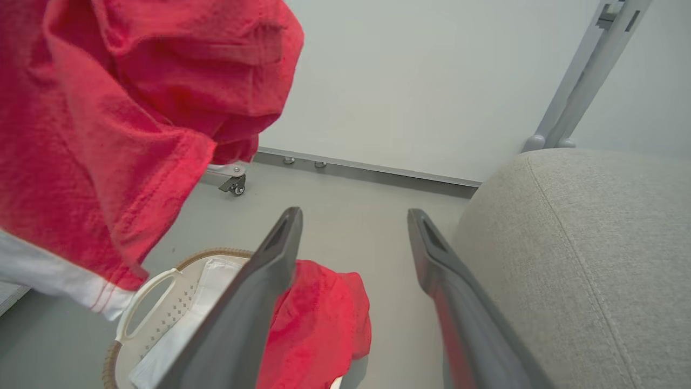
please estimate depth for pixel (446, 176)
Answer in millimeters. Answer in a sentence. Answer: Along the camera's viewing axis, pixel (446, 176) is 729 mm out.
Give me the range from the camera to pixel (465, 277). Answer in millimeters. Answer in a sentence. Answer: In camera coordinates, pixel (465, 277) has a depth of 73 mm.
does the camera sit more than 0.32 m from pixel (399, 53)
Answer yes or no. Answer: yes
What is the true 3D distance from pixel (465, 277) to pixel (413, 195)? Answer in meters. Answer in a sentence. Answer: The Euclidean distance from pixel (465, 277) to pixel (413, 195) measures 0.730 m.
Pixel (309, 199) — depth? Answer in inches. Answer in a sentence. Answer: From the lens, pixel (309, 199) is about 30.0 in away.
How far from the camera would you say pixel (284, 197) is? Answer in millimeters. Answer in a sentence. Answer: The distance from the camera to pixel (284, 197) is 763 mm.
